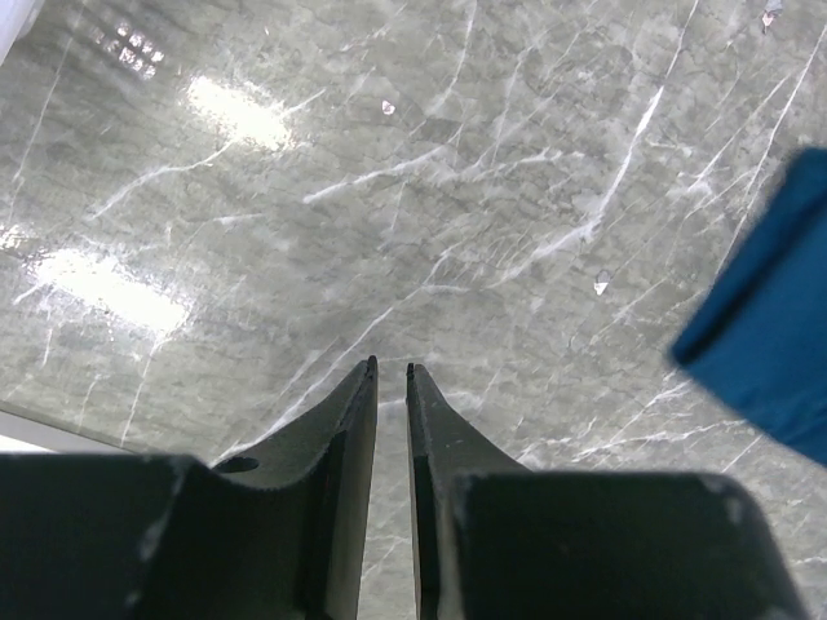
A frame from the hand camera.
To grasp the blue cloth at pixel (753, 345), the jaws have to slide right.
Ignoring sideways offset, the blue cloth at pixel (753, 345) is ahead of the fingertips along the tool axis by 0.14m.
